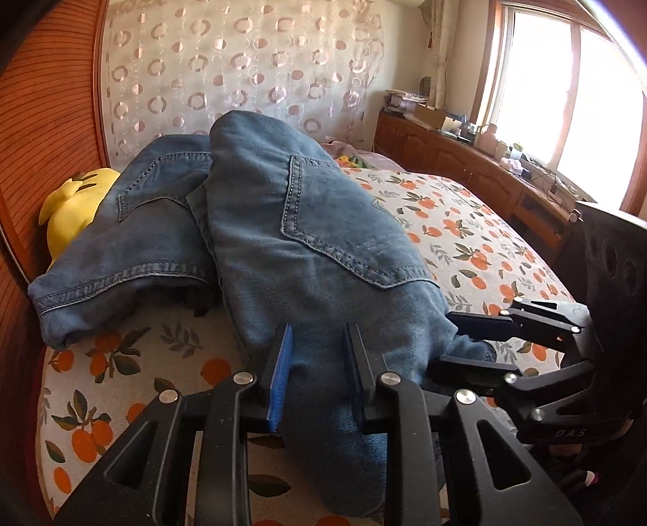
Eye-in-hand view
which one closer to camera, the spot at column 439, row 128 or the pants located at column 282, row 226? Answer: The pants located at column 282, row 226.
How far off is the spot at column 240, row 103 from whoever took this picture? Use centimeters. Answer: Approximately 151.7 cm.
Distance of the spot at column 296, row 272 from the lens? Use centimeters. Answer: Approximately 12.6 cm.
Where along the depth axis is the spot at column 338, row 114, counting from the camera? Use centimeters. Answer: Approximately 178.6 cm.
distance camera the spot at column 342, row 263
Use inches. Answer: Approximately 5.2 in.
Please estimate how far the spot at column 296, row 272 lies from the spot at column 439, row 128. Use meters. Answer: Approximately 1.877 m.
